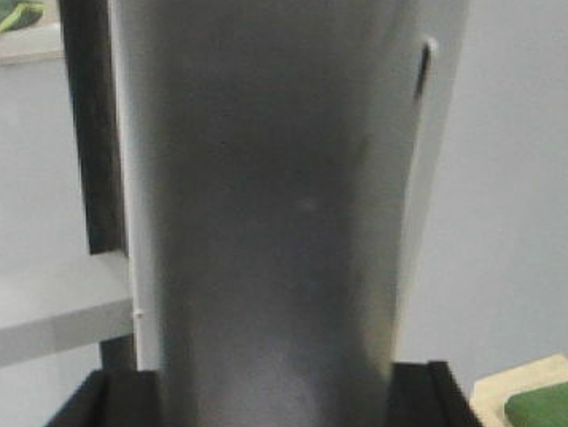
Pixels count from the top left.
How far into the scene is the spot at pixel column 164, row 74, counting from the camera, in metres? Approximately 0.074m.
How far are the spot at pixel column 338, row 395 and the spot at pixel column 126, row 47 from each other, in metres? Approximately 0.044m.
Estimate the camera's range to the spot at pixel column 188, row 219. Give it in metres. Approximately 0.079m.
